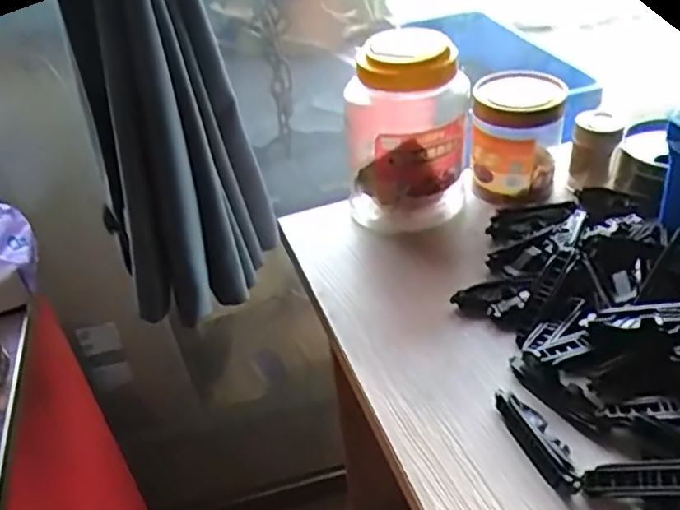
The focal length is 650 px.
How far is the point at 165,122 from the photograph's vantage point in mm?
599

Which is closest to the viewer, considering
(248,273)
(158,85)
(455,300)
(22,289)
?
(455,300)

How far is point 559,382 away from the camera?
0.442m

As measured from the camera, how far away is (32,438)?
65.1cm

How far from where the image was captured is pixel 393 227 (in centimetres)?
62.6

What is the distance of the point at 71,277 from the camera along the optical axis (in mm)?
1004

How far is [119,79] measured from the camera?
571mm

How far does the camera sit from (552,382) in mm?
445

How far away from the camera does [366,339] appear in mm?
512

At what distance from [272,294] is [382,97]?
851 millimetres

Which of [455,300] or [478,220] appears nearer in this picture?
[455,300]

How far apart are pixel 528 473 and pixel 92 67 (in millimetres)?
492

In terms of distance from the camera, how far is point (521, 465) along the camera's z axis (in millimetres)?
410

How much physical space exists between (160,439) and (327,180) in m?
0.629

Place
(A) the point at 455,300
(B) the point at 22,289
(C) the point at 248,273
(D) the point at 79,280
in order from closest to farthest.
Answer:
(A) the point at 455,300 → (B) the point at 22,289 → (C) the point at 248,273 → (D) the point at 79,280

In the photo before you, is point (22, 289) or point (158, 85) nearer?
point (158, 85)

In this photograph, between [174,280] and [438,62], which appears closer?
[438,62]

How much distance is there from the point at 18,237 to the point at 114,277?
396 millimetres

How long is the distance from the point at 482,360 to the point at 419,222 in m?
0.182

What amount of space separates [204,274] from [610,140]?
1.421 feet

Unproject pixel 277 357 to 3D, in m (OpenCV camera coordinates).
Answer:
(-0.130, 0.214, 1.345)

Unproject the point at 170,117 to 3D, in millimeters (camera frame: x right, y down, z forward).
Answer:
(-157, -128, 601)

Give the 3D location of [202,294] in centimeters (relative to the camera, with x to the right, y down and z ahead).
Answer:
(-14.6, 4.1, 68.1)
